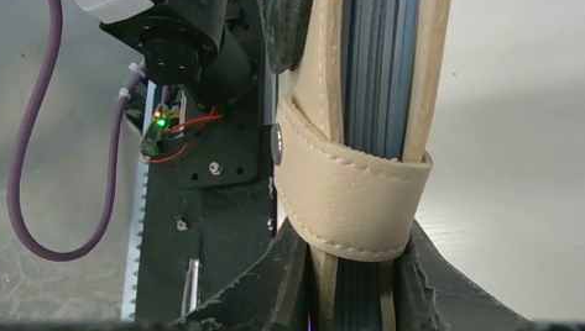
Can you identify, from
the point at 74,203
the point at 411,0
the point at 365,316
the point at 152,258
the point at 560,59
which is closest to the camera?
the point at 411,0

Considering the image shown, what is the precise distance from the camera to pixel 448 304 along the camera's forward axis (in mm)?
82

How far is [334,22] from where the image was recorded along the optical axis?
9.8 centimetres

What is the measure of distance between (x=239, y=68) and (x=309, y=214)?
1.144 ft

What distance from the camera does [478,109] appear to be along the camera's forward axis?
1.313ft

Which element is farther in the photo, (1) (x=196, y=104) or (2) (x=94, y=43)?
(2) (x=94, y=43)

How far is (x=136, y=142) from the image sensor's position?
503 mm

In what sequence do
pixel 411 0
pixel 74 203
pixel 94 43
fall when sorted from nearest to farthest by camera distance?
pixel 411 0 < pixel 74 203 < pixel 94 43

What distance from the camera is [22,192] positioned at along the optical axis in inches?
20.75

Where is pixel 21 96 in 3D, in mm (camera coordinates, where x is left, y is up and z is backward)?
(268, 69, -573)

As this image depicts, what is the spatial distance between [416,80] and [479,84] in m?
0.33

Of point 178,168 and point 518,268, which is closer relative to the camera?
point 518,268

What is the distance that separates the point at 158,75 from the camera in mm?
402

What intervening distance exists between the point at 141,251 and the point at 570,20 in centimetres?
39.3

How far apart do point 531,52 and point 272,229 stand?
24.8cm

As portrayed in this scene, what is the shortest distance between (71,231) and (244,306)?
0.45 m

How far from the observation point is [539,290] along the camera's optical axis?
1.117 feet

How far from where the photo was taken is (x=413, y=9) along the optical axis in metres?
0.10

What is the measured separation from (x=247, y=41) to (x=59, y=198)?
22.0cm

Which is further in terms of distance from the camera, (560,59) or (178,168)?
(178,168)

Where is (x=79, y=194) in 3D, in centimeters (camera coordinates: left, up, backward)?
(18.7, -2.6, -50.4)

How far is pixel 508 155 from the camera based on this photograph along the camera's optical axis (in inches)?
14.94

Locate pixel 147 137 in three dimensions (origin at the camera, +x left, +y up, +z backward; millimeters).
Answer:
(122, 24, -479)
